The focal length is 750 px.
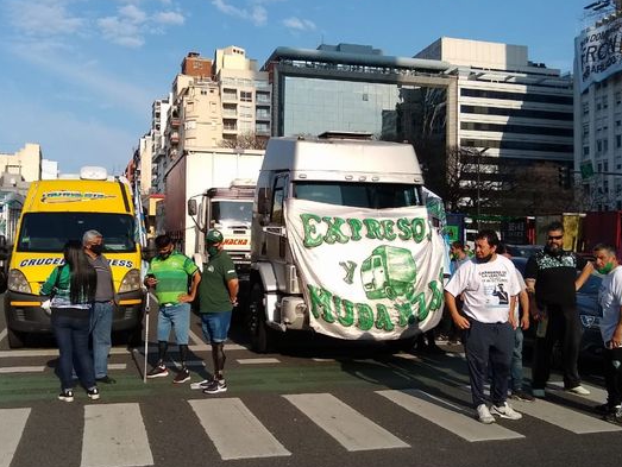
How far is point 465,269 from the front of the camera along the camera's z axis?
24.5ft

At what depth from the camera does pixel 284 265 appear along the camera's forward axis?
1094 cm

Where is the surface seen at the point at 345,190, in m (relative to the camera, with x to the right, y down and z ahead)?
(0.53, -0.66, 11.66)

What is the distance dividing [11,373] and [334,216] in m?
4.85

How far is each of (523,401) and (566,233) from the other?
23686mm

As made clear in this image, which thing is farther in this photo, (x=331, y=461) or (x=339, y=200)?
(x=339, y=200)

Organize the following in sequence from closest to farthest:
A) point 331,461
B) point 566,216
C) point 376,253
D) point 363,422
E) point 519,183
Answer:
point 331,461 → point 363,422 → point 376,253 → point 566,216 → point 519,183

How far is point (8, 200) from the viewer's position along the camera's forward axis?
2519cm

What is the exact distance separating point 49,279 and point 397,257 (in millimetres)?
4778

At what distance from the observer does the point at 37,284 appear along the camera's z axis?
11085 millimetres

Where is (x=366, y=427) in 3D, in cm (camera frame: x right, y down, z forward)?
(53, 183, 713)

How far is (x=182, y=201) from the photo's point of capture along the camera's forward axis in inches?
784

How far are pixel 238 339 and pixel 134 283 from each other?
271 centimetres

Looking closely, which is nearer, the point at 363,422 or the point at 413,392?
the point at 363,422

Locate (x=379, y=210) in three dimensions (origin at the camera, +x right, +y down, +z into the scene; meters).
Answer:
(1.03, -0.34, 11.26)

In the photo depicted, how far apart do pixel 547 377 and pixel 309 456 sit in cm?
367

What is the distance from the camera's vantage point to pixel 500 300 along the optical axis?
24.0 ft

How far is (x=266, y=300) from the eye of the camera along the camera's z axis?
36.5ft

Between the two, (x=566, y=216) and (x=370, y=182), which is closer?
(x=370, y=182)

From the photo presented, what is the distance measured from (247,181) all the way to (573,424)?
13.1 metres

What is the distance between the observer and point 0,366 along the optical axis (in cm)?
1021

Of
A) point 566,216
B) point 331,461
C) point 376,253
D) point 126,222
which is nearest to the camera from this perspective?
point 331,461

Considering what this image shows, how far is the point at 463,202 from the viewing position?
64.8m
